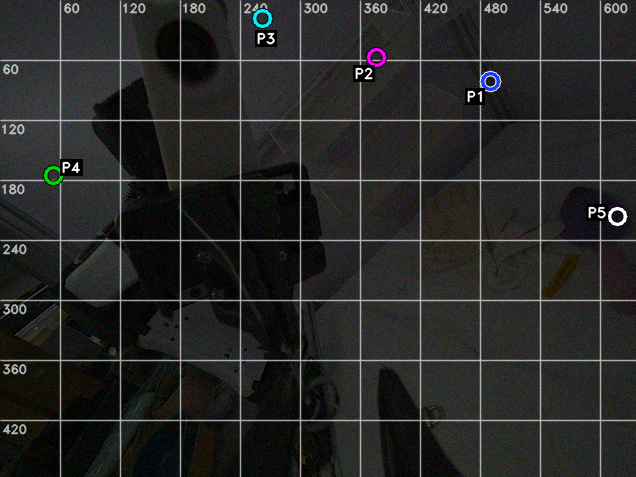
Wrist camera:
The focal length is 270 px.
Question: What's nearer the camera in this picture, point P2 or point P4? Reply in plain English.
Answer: Closer: point P2

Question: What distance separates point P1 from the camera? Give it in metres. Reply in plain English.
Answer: The camera is 0.639 metres from point P1.

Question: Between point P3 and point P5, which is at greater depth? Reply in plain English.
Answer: Farther: point P3

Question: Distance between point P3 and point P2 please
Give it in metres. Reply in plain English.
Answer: Roughly 0.270 metres.

